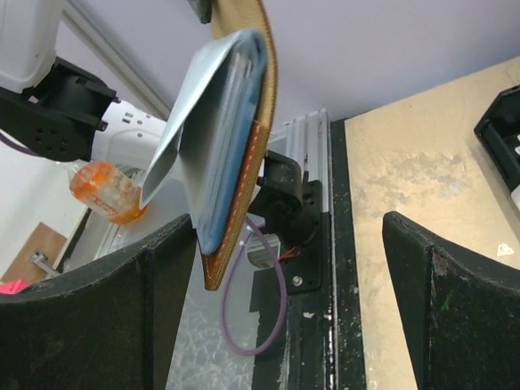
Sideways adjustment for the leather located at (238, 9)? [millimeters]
left: 16 millimeters
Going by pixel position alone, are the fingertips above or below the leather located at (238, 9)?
below
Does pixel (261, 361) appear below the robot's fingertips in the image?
yes
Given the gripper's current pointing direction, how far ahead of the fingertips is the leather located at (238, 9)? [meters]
0.031 meters
